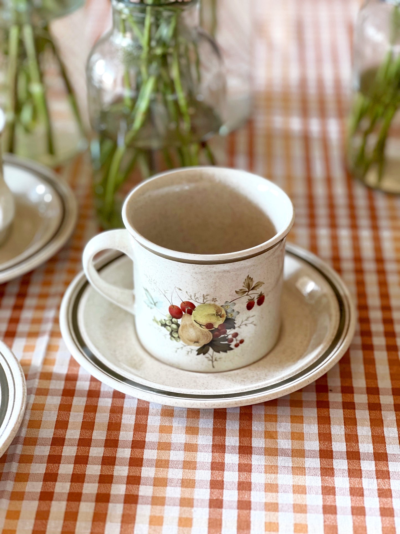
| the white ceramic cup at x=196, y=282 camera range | 421 millimeters |
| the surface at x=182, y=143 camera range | 543 millimeters |
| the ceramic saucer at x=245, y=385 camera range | 439 millimeters |
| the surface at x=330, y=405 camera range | 453 millimeters |
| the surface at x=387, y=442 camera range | 436 millimeters |
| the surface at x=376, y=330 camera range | 499 millimeters |
